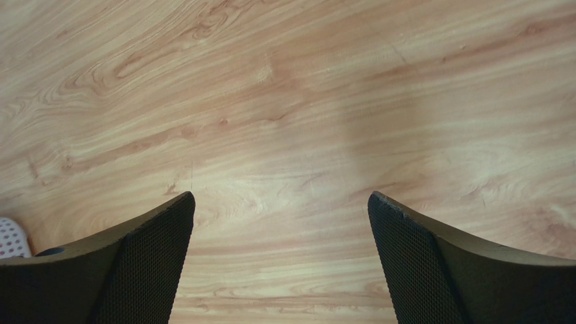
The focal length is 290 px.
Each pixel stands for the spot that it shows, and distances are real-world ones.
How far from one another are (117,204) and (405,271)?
38.5cm

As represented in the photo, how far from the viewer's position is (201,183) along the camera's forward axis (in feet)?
1.065

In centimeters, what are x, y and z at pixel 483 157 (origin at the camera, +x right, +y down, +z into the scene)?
(15.1, -0.3, 21.7)

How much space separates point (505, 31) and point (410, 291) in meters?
0.205

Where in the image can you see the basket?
(10,238)

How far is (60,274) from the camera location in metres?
0.061

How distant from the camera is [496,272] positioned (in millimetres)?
61

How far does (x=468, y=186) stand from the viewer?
223mm

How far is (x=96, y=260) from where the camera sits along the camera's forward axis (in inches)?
2.87

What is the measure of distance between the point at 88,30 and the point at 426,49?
0.399 meters

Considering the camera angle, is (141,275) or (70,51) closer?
(141,275)

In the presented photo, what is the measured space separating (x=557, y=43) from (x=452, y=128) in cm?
8.1

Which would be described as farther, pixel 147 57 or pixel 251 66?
pixel 147 57

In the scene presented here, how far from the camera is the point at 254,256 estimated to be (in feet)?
1.011

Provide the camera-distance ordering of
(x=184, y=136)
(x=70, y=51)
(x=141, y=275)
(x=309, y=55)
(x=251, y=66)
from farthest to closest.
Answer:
(x=70, y=51)
(x=184, y=136)
(x=251, y=66)
(x=309, y=55)
(x=141, y=275)

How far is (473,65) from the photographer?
0.213 m

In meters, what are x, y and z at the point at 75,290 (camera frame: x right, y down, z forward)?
(-0.048, 0.030, 0.066)

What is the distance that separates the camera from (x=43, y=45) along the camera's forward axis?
0.408 m
